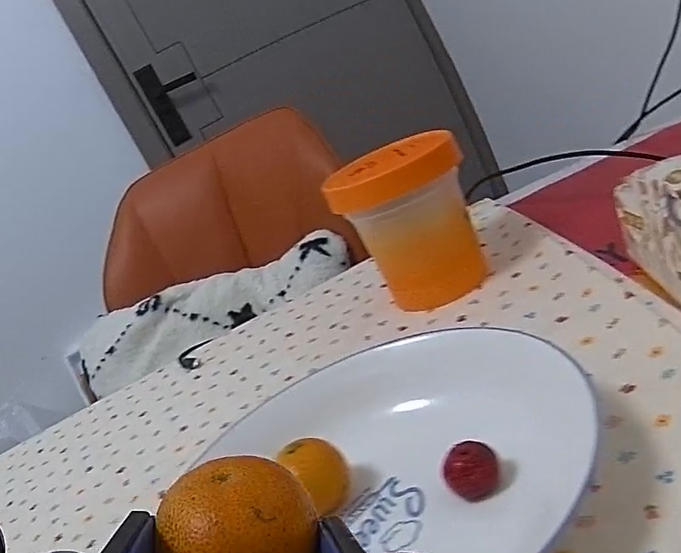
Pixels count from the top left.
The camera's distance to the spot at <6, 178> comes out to 65.3 in.
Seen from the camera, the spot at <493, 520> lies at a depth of 9.7 in.
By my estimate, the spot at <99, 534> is 14.7 in from the camera.
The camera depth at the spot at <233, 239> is 42.1 in.
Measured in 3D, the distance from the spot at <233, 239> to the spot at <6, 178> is 38.5 in.
